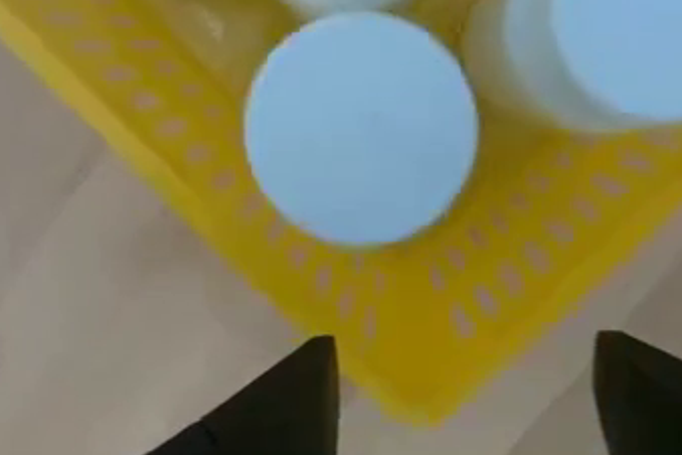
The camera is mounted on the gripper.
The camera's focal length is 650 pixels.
The small white cylindrical pill bottle at (361, 129) has a width of 3.8 centimeters.
